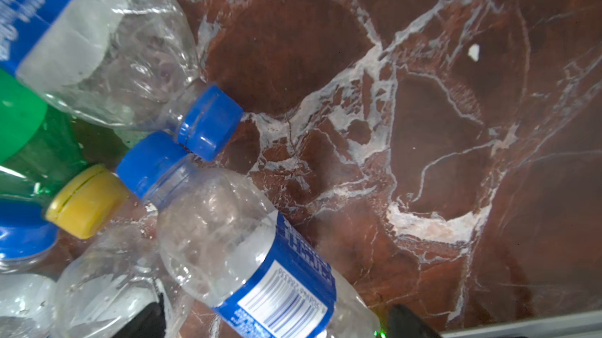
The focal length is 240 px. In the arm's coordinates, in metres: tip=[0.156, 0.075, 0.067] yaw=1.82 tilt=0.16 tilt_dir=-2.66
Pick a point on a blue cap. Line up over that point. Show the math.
Blue cap: pixel (214, 115)
Spot straight below the gripper: (270, 315)
Error right in the image ≈ -0.025 m
Error up in the image ≈ 0.069 m
Image right, in the arm's axes = (cos(yaw), sin(yaw)) = (cos(1.82), sin(1.82)) = (-0.247, 0.969)
Image up, in the arm's axes = (-sin(yaw), cos(yaw)) = (-0.969, -0.247)
Move = error right × image right + error up × image up = -0.025 × (-0.247, 0.969) + 0.069 × (-0.969, -0.247) = (-0.061, -0.041) m
New position = tip + move = (0.156, 0.075) + (-0.061, -0.041) = (0.095, 0.034) m
Length of the move = √((-0.061)² + (-0.041)²) = 0.073 m
Lined up before the move (within 0.02 m)? 0.073 ≥ 0.02, so no
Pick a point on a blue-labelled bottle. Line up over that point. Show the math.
Blue-labelled bottle: pixel (238, 281)
Spot straight below the gripper: (270, 315)
Error right in the image ≈ -0.012 m
Error up in the image ≈ 0.014 m
Image right, in the arm's axes = (cos(yaw), sin(yaw)) = (cos(1.82), sin(1.82)) = (-0.247, 0.969)
Image up, in the arm's axes = (-sin(yaw), cos(yaw)) = (-0.969, -0.247)
Move = error right × image right + error up × image up = -0.012 × (-0.247, 0.969) + 0.014 × (-0.969, -0.247) = (-0.011, -0.015) m
New position = tip + move = (0.156, 0.075) + (-0.011, -0.015) = (0.145, 0.060) m
Length of the move = √((-0.011)² + (-0.015)²) = 0.019 m
Lined up before the move (within 0.02 m)? 0.019 < 0.02, so yes
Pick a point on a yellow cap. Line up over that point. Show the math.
Yellow cap: pixel (84, 205)
Spot straight below the gripper: (270, 315)
Error right in the image ≈ -0.082 m
Error up in the image ≈ 0.034 m
Image right, in the arm's axes = (cos(yaw), sin(yaw)) = (cos(1.82), sin(1.82)) = (-0.247, 0.969)
Image up, in the arm's axes = (-sin(yaw), cos(yaw)) = (-0.969, -0.247)
Move = error right × image right + error up × image up = -0.082 × (-0.247, 0.969) + 0.034 × (-0.969, -0.247) = (-0.013, -0.088) m
New position = tip + move = (0.156, 0.075) + (-0.013, -0.088) = (0.143, -0.013) m
Length of the move = √((-0.013)² + (-0.088)²) = 0.089 m
Lined up before the move (within 0.02 m)? 0.089 ≥ 0.02, so no
